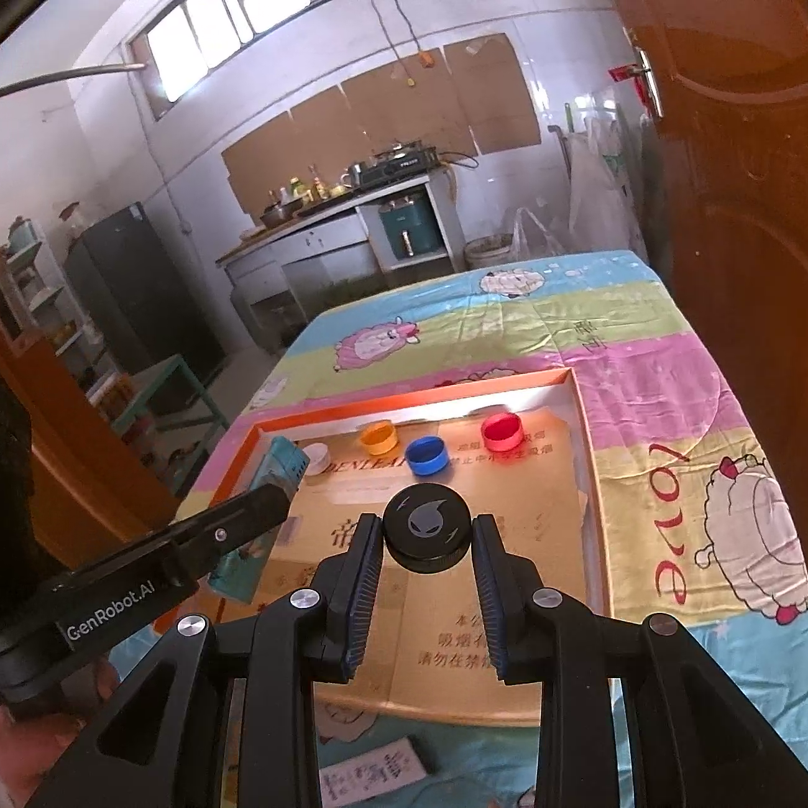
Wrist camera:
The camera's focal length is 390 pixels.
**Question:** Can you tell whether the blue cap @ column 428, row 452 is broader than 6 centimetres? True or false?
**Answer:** False.

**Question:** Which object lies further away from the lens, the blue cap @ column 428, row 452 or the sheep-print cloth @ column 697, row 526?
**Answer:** blue cap

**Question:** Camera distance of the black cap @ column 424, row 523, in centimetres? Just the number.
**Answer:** 12.0

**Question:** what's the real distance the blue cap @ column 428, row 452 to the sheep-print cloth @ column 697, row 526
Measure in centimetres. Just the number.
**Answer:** 18.9

